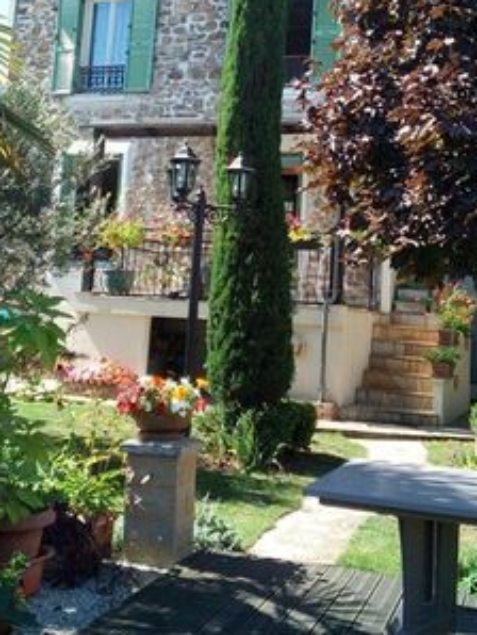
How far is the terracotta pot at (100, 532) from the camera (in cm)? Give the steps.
Edges: (101, 513), (108, 557)
Actual size ≈ 24.8 cm
Apparent size = √((108 - 101)² + (557 - 513)²) = 45 px
Focal length ≈ 850 px
Depth = focal length × actual size / apparent size = 850 × 24.8 / 45 = 468.4 cm
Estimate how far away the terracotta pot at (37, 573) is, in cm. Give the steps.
Edges: (44, 548), (25, 597)
Actual size ≈ 24.4 cm
Apparent size = √((44 - 25)² + (597 - 548)²) = 53 px
Depth = focal length × actual size / apparent size = 850 × 24.4 / 53 = 391.3 cm
